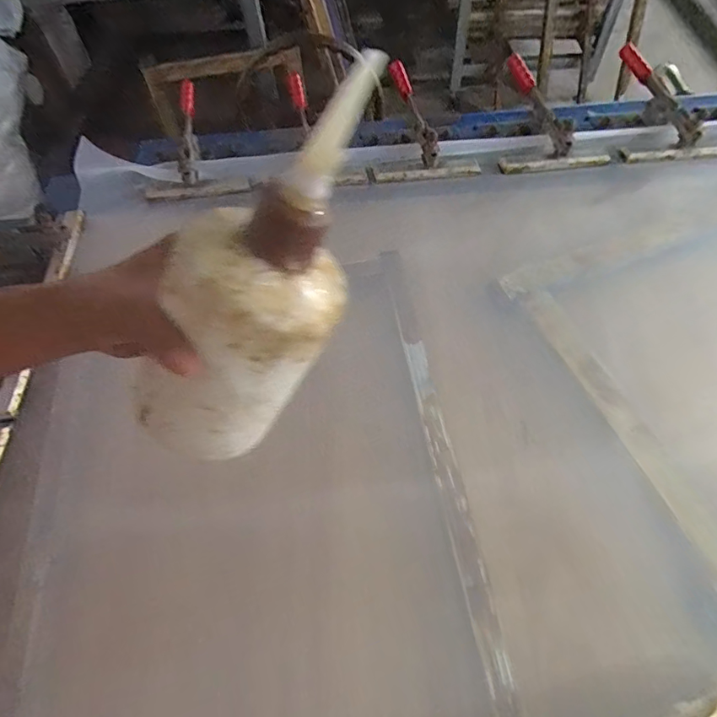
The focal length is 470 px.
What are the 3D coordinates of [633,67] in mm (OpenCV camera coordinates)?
(427, -452, 730)

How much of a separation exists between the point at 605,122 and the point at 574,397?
0.523 meters

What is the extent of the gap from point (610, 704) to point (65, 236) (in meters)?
0.744

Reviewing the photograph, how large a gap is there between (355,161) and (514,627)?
0.585 metres

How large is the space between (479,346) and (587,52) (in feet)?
6.480

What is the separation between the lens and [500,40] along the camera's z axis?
1.817m

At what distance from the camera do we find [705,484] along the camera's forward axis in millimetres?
435

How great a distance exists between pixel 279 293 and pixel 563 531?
1.129ft

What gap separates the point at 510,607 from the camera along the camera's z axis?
0.392 m

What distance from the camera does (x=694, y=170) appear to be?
2.145 ft

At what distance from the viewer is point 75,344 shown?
30.7 cm

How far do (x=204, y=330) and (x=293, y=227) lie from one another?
69 millimetres

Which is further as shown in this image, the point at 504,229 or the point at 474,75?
the point at 474,75

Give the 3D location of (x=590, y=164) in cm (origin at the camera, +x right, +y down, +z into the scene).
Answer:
(32.7, -27.4, 66.5)

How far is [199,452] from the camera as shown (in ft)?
1.018

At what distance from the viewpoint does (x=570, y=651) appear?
1.229ft

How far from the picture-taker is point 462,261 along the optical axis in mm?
584

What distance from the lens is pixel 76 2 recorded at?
1.116 metres

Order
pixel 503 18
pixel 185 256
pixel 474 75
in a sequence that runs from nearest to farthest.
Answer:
pixel 185 256
pixel 503 18
pixel 474 75

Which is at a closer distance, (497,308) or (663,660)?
(663,660)

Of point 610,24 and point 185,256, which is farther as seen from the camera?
point 610,24

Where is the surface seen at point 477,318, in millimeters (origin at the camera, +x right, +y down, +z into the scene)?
(138, -46, 544)

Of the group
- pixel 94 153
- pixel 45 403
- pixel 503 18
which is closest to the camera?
pixel 45 403
